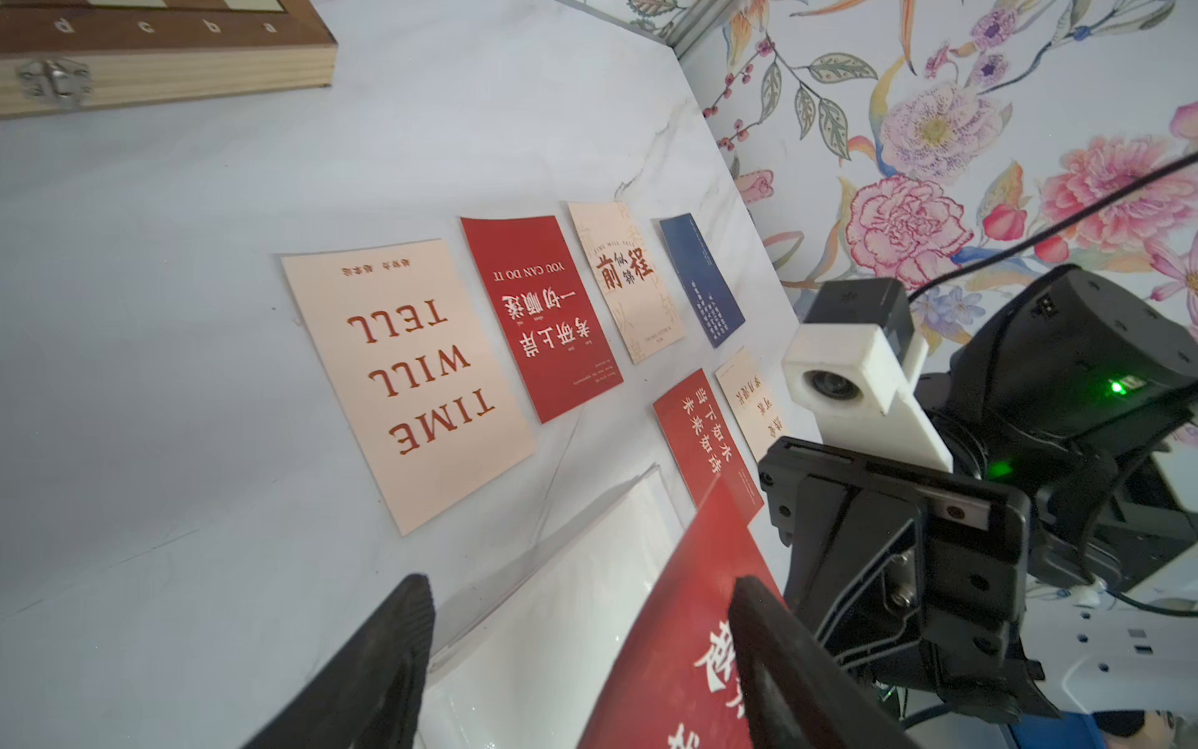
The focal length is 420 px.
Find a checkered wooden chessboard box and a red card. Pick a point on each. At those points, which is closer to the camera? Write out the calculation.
Checkered wooden chessboard box: pixel (102, 53), depth: about 16.9 cm
Red card: pixel (518, 248), depth: about 31.8 cm
Compare the depths: 16.9 < 31.8
Answer: checkered wooden chessboard box
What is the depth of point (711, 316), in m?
0.473
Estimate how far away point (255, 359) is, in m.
0.193
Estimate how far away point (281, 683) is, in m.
0.166
